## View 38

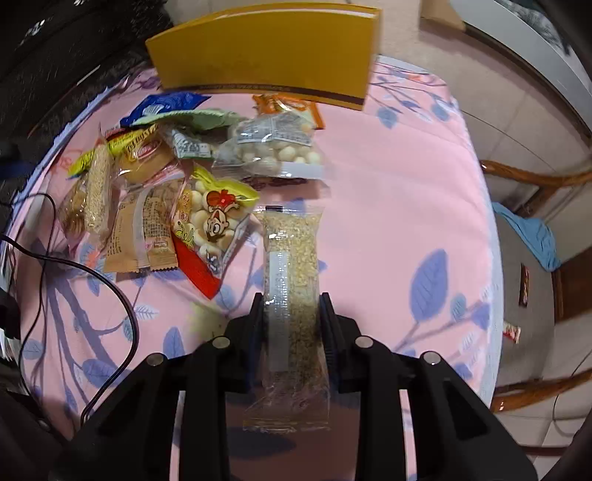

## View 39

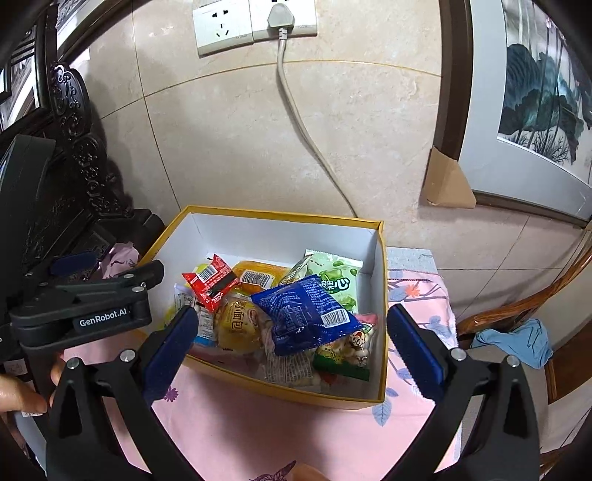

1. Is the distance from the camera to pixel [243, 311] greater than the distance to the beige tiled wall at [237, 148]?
nope
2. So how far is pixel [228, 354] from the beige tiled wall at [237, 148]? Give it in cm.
30.4 cm
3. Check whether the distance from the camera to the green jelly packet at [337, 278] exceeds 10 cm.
yep
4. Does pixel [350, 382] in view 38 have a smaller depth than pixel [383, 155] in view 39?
yep
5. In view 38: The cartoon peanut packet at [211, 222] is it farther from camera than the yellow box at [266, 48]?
nope
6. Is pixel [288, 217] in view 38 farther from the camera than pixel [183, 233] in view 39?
nope
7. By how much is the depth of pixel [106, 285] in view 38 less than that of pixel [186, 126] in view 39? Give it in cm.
16.7 cm
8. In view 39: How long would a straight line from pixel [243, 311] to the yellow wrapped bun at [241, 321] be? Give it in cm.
1.6 cm
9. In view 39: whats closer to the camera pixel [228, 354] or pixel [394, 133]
pixel [228, 354]
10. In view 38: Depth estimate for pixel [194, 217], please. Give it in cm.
14.2 cm
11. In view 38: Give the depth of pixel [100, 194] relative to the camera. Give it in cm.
15.0 cm
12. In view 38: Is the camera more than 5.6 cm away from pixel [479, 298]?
yep
